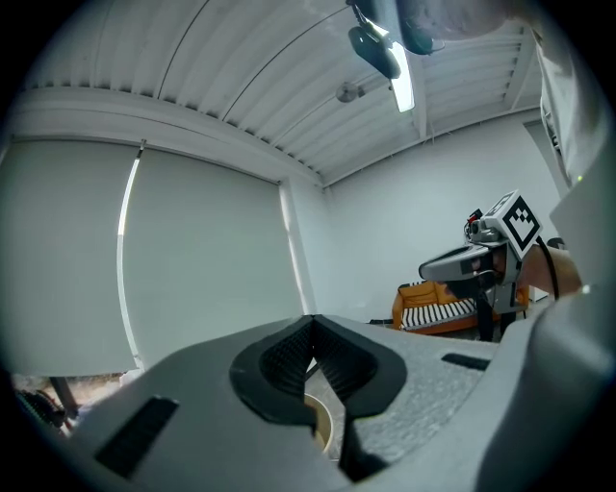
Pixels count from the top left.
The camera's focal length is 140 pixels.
pixel [287, 285] distance from viewpoint: 1.79 m.
pixel [186, 192] depth (from camera): 1.09 m.
true distance pixel [392, 274] to pixel [287, 285]: 1.70 m.
proximity winner pixel [222, 223] vs pixel [343, 283]: Pixel [222, 223].
proximity winner pixel [392, 274] vs pixel [354, 218]: Pixel [392, 274].
viewer distance to pixel [406, 205]: 2.08 m.
